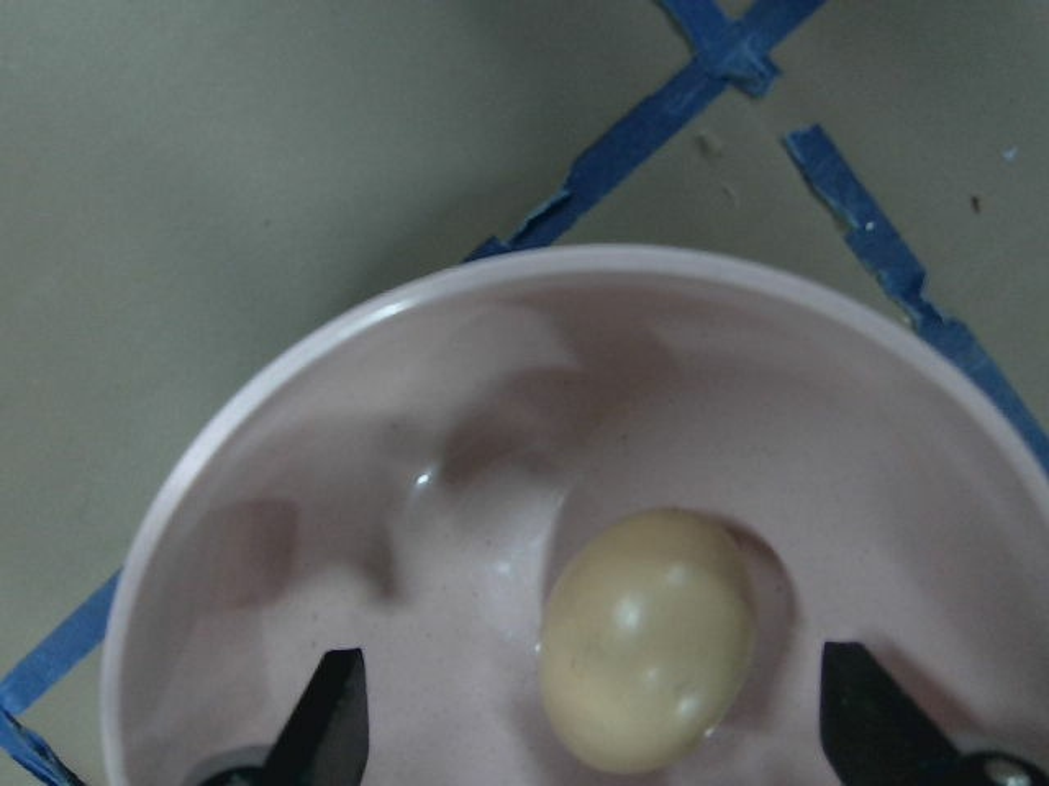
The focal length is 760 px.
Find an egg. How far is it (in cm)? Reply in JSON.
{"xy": [646, 645], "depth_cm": 15.0}
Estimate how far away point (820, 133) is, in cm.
15.7
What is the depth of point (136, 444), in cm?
16.8
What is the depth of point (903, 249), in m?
0.162
